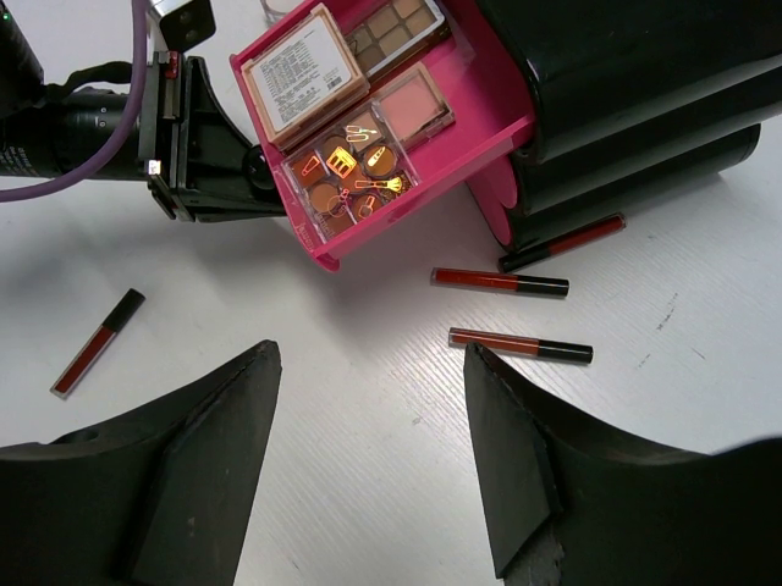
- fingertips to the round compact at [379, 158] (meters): 0.166
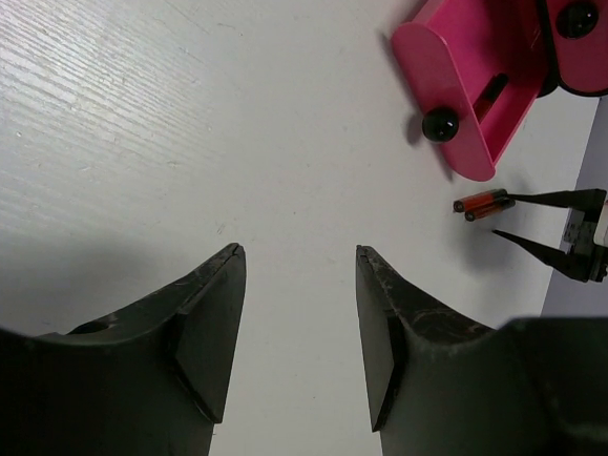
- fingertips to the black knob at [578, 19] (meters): 0.336
